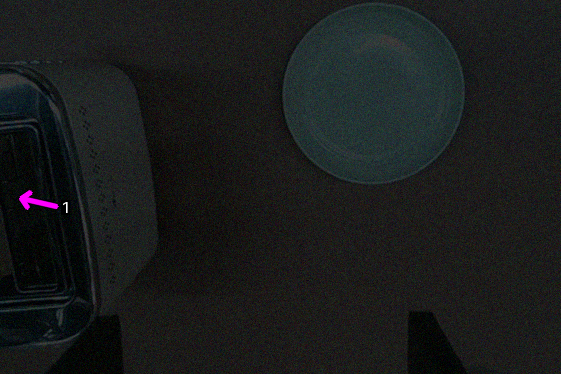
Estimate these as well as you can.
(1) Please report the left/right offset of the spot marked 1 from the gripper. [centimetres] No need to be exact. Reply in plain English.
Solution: It comes to 23 cm left.
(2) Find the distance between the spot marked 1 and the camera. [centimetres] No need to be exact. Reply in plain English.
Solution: I'd say 42 cm.
